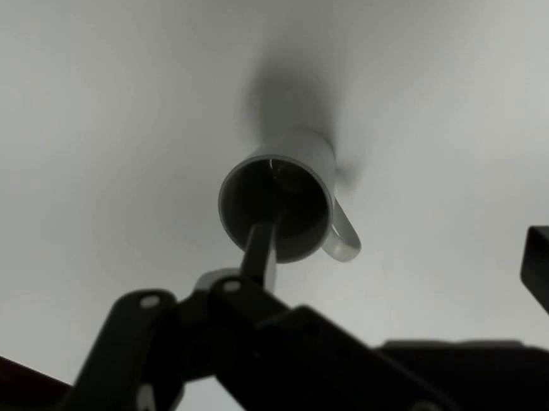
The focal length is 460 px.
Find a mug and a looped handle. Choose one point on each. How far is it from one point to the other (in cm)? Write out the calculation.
Mug: pixel (277, 189), depth ≈ 45.7 cm
Looped handle: pixel (342, 241), depth ≈ 36.8 cm
Difference in the image plane ≈ 7.1 cm
Depth difference = 45.7 - 36.8 = 8.9 cm
Total distance = √(difference in the image plane² + depth difference²) = √(7.1² + 8.9²) = 11.4 cm
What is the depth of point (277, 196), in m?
0.447
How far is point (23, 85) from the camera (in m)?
0.463
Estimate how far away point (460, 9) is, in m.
0.392
